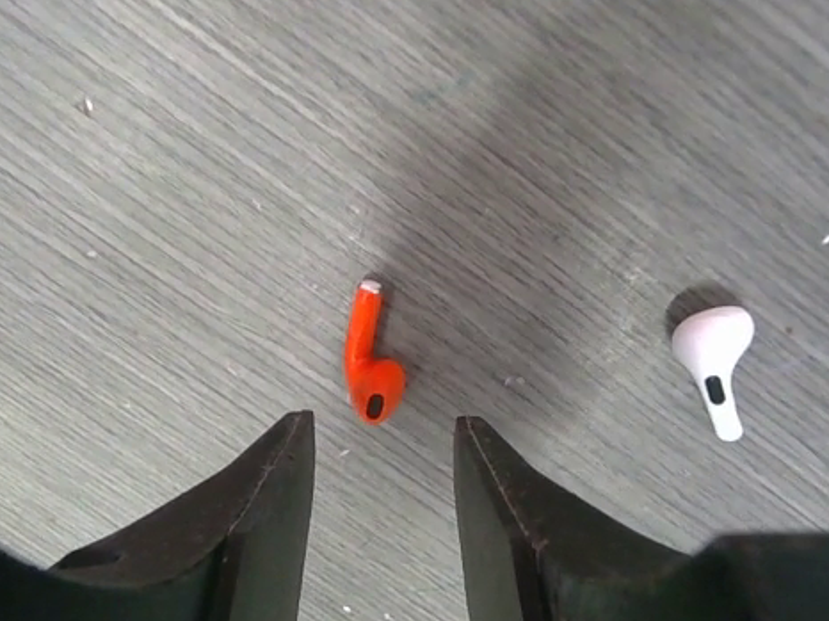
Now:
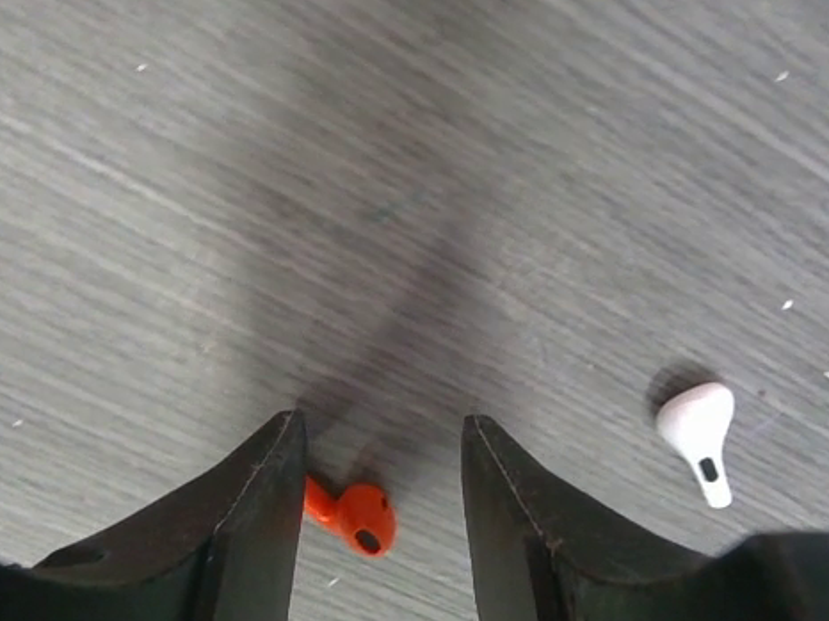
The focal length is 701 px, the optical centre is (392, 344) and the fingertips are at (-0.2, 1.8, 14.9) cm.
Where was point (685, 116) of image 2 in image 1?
[739, 27]
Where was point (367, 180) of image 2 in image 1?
[419, 61]
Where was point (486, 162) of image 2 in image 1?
[534, 56]
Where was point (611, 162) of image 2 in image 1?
[656, 68]
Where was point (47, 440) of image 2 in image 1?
[114, 274]
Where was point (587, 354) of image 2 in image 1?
[612, 263]
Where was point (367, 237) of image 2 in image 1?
[413, 117]
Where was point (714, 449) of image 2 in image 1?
[724, 373]
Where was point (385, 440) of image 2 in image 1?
[407, 319]
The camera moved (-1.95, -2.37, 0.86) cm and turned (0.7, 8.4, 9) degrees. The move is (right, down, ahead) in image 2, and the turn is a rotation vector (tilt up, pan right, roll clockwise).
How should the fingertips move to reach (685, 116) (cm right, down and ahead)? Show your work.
Same point in image 1: (739, 27)
Lens distortion: small
Without the rotation = (739, 27) rotated by (-0.7, -8.4, -9) degrees = (569, 14)
Shift in x = 569 - 685 = -116 px
Pixels from centre = 569 - 392 = 177 px
Depth = (focal length * move right - pixels from centre * move ahead) / shift = (701 * (-1.95) - 177 * 0.86) / (-116) = (-1366.95 - 152.22) / (-116) = -1519.17 / (-116) = 13.1 cm
Right of the camera = (x - centre x) * depth / focal length = (685 - 392) * 13.1 / 701 = 5.5 cm
Down from the camera = (y - centre y) * depth / focal length = (116 - 344) * 13.1 / 701 = -4.3 cm
Offset = (right, down, depth) - fingertips = (5.5, -4.3, 13.1) - (-0.2, 1.8, 14.9) = (5.7, -6.1, -1.8) cm
Is that point where the fingertips would close? no
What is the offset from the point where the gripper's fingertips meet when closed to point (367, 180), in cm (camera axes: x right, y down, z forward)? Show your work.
Same point in image 1: (419, 61)
Lens distortion: small
Without the rotation = (419, 61) rotated by (-0.7, -8.4, -9) degrees = (272, 76)
Shift in y = 76 - 180 = -104 px
Pixels from centre = 76 - 344 = -268 px
Depth = (focal length * move down - pixels from centre * move ahead) / shift = (701 * (-2.37) - (-268) * 0.86) / (-104) = (-1661.37 - (-230.48)) / (-104) = -1430.89 / (-104) = 13.8 cm
Right of the camera = (x - centre x) * depth / focal length = (367 - 392) * 13.8 / 701 = -0.5 cm
Down from the camera = (y - centre y) * depth / focal length = (180 - 344) * 13.8 / 701 = -3.2 cm
Offset = (right, down, depth) - fingertips = (-0.5, -3.2, 13.8) - (-0.2, 1.8, 14.9) = (-0.3, -5.0, -1.1) cm
Is that point where the fingertips would close? no
